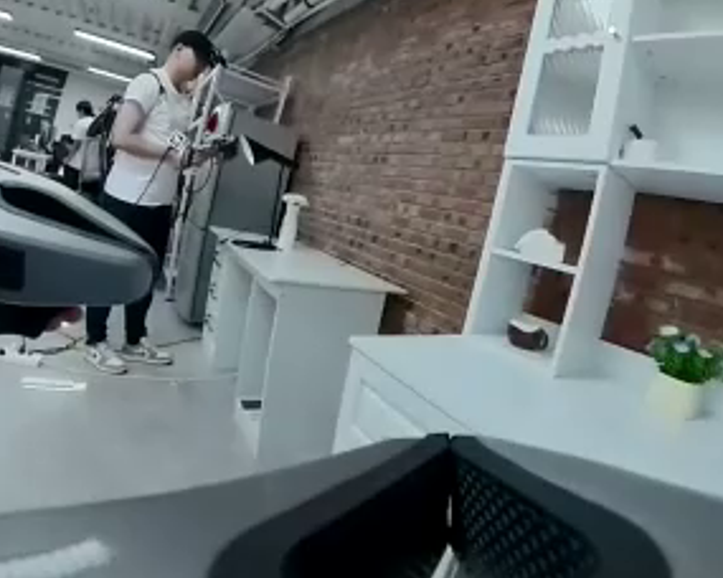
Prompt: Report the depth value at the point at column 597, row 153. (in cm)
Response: 70 cm

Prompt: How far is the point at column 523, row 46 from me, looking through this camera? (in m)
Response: 1.22 m

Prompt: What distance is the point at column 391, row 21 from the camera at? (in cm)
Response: 198 cm

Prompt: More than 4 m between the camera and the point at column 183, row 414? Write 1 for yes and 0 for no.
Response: 0

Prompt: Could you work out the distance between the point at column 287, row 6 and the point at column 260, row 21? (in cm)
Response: 52 cm

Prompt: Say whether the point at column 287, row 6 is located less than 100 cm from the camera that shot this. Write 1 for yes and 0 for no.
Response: 0

